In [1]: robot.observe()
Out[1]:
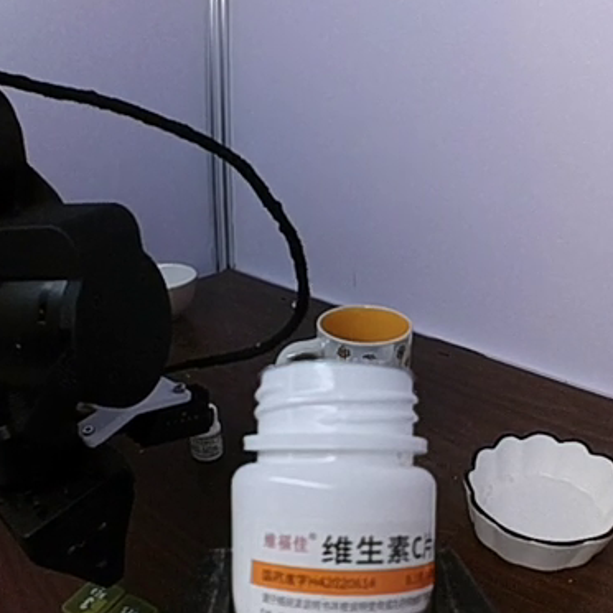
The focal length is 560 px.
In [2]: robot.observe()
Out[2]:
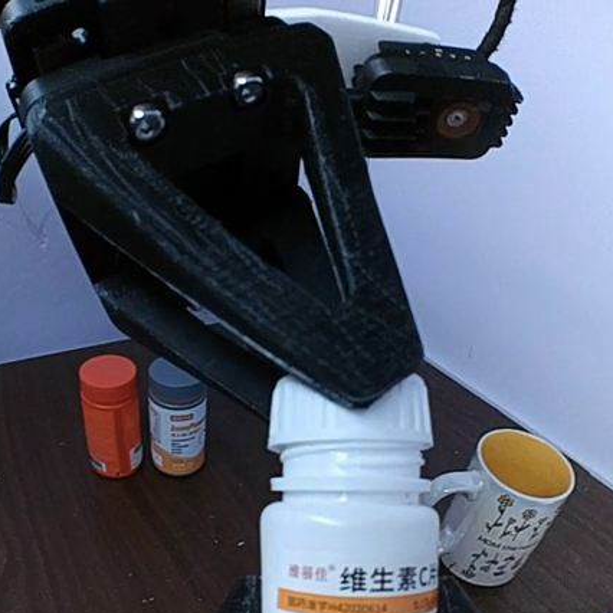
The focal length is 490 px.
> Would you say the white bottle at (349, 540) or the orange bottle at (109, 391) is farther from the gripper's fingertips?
The orange bottle
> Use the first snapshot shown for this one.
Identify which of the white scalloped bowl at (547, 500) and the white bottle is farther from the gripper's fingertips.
The white scalloped bowl
